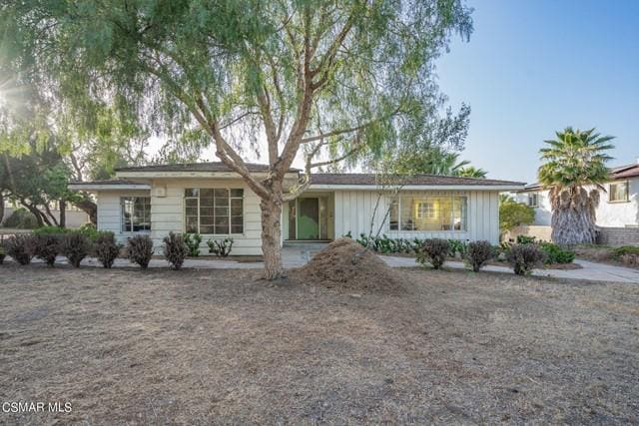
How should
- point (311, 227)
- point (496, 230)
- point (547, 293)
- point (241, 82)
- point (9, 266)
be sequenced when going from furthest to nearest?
point (311, 227) > point (496, 230) > point (9, 266) > point (547, 293) > point (241, 82)

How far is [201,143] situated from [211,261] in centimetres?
439

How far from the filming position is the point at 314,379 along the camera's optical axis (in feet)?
9.58

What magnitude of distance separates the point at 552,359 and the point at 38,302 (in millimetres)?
7188

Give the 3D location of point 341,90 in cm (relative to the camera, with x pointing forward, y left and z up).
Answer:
(709, -48, 262)

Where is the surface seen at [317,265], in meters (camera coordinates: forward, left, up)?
(7.20, 0.05, -1.15)

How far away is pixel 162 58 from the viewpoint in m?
5.21

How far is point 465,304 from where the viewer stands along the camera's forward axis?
18.2 ft

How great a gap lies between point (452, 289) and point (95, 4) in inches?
293

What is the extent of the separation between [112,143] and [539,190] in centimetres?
2383

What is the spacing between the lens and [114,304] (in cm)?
527

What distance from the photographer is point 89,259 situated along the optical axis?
9.90 m

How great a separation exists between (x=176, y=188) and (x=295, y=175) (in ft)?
12.9

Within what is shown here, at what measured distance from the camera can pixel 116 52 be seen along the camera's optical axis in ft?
16.1

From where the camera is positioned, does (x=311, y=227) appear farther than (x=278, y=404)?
Yes

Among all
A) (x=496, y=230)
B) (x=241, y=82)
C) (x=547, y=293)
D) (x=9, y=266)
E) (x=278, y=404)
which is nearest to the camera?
(x=278, y=404)

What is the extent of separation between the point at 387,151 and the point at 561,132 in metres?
14.1

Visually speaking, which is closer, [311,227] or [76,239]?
[76,239]

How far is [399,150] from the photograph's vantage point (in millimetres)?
7316

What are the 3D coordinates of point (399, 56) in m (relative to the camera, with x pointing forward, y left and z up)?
(6.10, -1.48, 2.88)

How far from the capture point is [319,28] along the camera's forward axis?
20.1 ft

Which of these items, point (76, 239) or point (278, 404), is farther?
point (76, 239)

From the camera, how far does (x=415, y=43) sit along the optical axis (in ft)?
19.6
